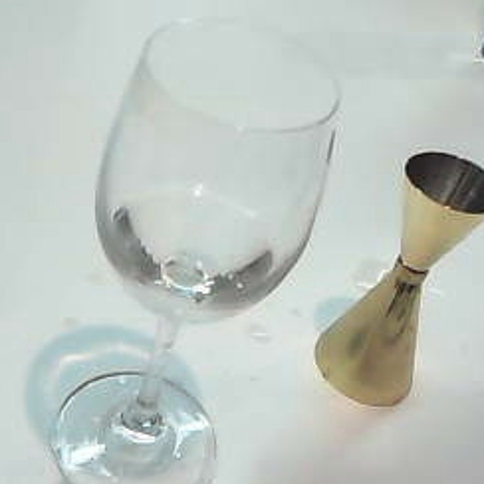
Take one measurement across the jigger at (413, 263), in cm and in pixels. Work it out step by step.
True size ~ 13.3 cm
Opposite edges: (349, 395), (465, 160)
Apparent size = sqrt((465 - 349)**2 + (395 - 160)**2) = 262 px
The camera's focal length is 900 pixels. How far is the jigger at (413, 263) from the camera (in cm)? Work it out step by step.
Distance from the camera = focal length * true size / apparent size = 900 * 13.3 / 262 = 45.7 cm
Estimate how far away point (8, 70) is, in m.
0.617
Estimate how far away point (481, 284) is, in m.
0.540
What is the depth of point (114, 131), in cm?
29.9
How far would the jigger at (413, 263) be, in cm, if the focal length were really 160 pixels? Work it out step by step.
Distance from the camera = focal length * true size / apparent size = 160 * 13.3 / 262 = 8.1 cm
